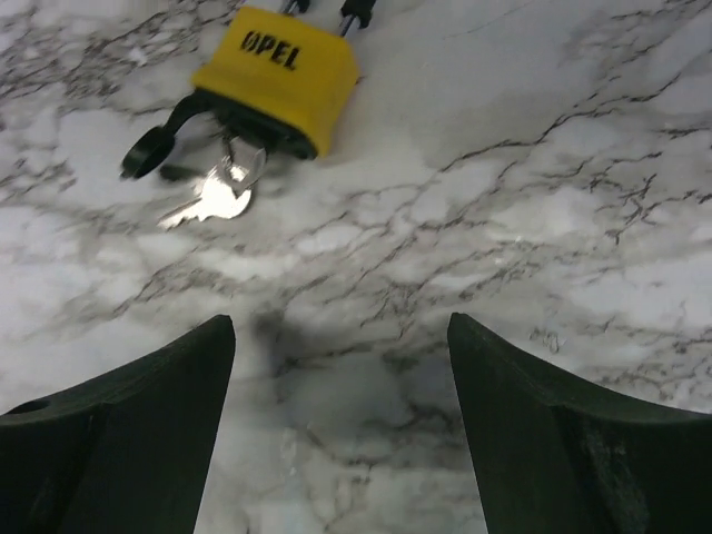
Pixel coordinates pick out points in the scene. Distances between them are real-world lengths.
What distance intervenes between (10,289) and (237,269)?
0.101m

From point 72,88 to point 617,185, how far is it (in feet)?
0.707

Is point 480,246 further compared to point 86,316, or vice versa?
point 86,316

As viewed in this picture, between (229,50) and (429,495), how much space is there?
16.9 cm

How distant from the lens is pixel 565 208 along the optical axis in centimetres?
15.1

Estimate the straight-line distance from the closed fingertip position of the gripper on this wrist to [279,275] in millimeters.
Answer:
34

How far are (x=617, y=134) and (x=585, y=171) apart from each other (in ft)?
0.055

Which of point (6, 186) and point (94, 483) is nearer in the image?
point (94, 483)

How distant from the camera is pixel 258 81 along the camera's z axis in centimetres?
13.8

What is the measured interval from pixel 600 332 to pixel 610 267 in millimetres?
22

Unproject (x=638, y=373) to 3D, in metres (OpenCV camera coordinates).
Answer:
(0.095, 0.035, 0.147)

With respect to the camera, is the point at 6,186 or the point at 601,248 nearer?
the point at 601,248

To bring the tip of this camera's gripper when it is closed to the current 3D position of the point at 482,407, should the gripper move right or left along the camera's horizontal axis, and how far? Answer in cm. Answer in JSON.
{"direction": "right", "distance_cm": 3.8}

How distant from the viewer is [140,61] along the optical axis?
0.175m

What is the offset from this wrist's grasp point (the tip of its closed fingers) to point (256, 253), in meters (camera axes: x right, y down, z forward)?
(-0.033, -0.026, 0.018)

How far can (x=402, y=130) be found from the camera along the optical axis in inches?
6.30

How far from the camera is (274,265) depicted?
16.6cm

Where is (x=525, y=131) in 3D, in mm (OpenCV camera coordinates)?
(59, -49, 154)

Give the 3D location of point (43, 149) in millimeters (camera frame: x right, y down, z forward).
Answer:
(-132, -50, 181)

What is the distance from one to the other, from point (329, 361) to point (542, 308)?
3.07 inches

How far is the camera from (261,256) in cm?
16.6

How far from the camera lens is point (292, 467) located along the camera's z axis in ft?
0.534

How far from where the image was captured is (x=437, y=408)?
0.511 feet

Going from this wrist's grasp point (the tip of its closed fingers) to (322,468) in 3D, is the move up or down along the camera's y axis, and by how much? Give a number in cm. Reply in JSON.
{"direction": "down", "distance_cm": 5.4}

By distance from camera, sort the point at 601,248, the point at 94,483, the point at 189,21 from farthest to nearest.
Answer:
the point at 189,21
the point at 601,248
the point at 94,483

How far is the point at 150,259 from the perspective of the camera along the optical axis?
0.173 meters

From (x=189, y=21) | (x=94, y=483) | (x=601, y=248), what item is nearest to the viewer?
(x=94, y=483)
